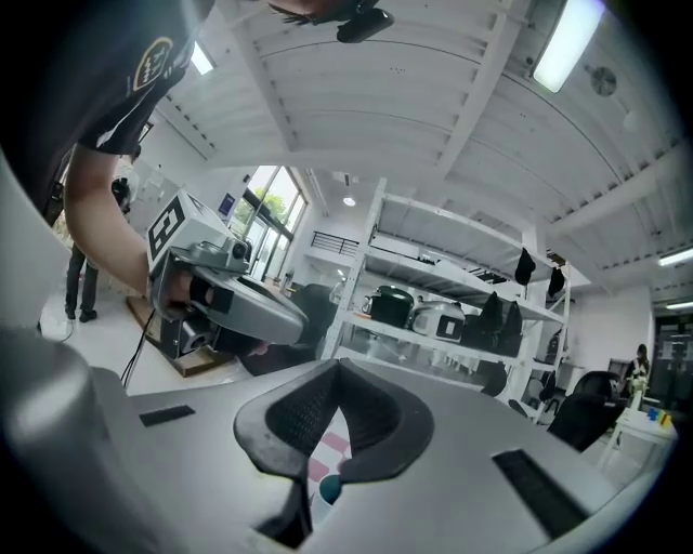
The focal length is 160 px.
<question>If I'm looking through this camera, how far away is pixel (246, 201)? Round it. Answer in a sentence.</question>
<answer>Looking through the camera, pixel (246, 201) is about 383 cm away.</answer>
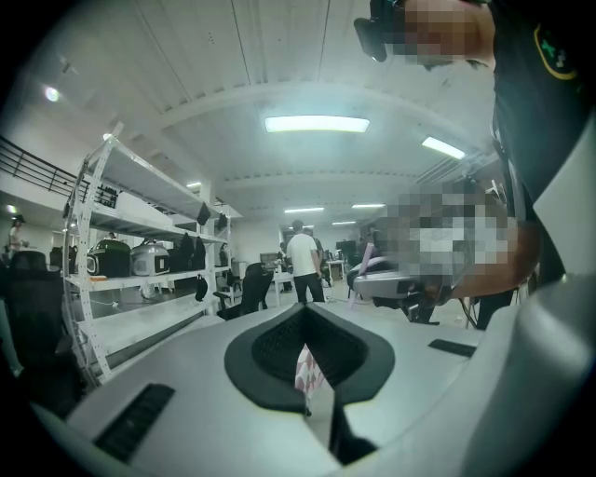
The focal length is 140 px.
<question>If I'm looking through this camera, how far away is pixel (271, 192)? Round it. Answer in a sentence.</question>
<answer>Looking through the camera, pixel (271, 192) is about 372 cm away.</answer>
